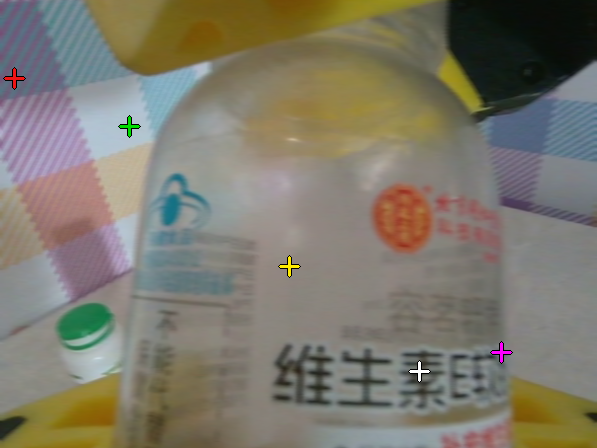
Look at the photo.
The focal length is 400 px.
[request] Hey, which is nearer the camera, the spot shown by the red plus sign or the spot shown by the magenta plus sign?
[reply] The spot shown by the magenta plus sign
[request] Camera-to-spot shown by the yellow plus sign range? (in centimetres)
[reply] 5.1 centimetres
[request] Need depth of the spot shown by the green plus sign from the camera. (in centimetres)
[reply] 51.9 centimetres
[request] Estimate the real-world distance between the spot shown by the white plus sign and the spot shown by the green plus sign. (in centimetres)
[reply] 54.7 centimetres
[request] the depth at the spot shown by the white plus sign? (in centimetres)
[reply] 4.8 centimetres
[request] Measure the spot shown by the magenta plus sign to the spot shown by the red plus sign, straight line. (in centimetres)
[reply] 51.6 centimetres
